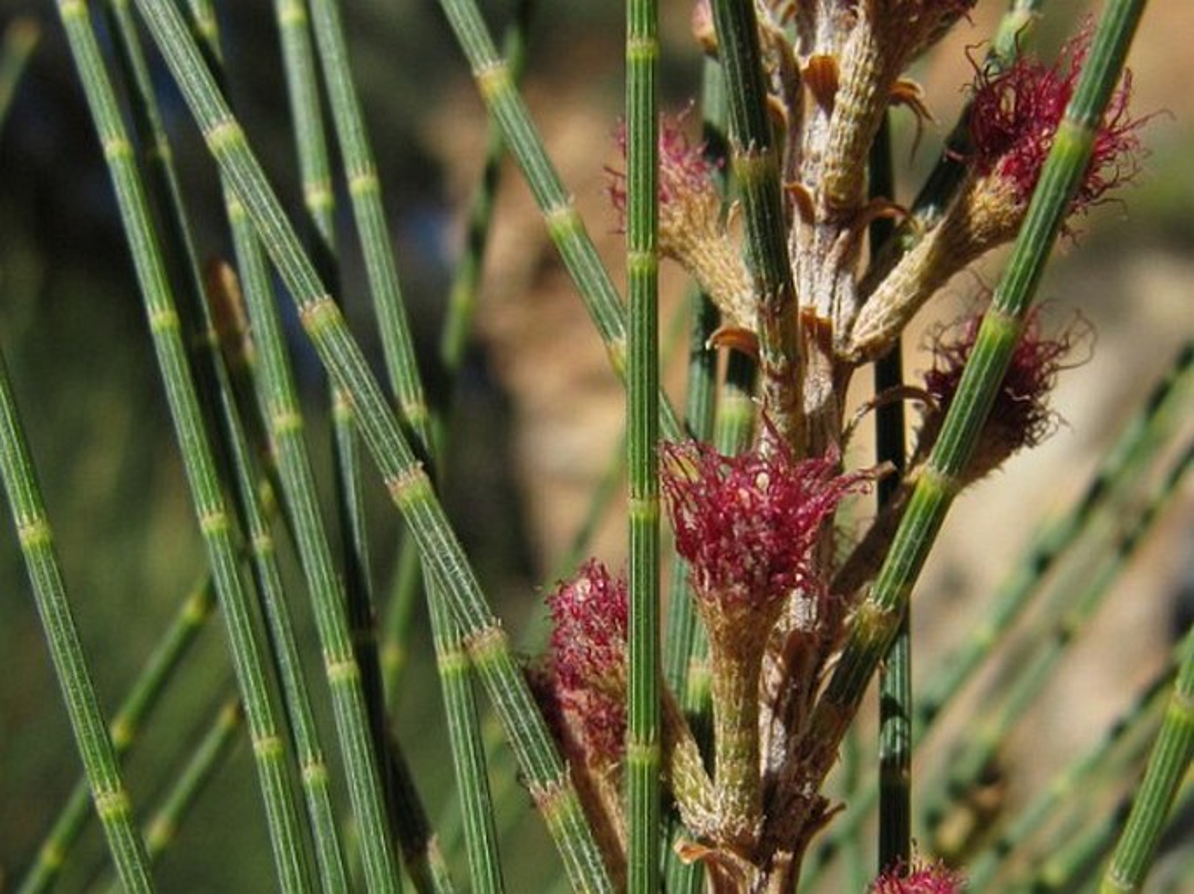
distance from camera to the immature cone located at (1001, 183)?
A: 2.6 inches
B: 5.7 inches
B
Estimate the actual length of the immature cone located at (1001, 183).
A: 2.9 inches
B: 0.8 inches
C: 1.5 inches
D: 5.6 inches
B
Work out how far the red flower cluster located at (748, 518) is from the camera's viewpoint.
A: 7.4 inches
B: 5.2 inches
B
